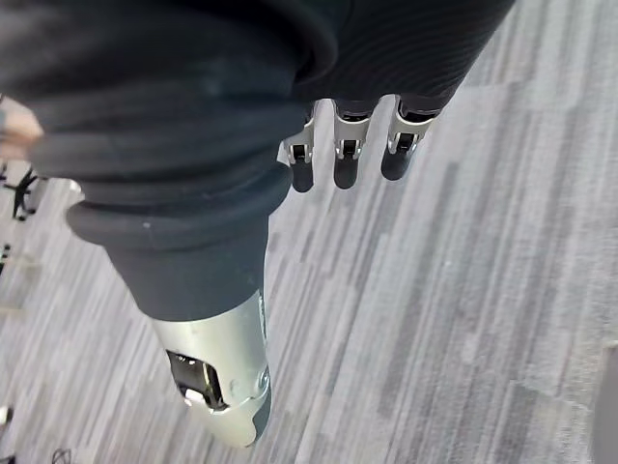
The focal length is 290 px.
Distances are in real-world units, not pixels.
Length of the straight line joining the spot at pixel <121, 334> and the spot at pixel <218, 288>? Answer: 53.2 inches
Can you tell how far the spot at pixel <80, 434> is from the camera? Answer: 44.9 inches
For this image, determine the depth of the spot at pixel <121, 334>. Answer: 45.8 inches
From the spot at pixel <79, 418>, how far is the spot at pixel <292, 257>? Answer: 46.3 inches
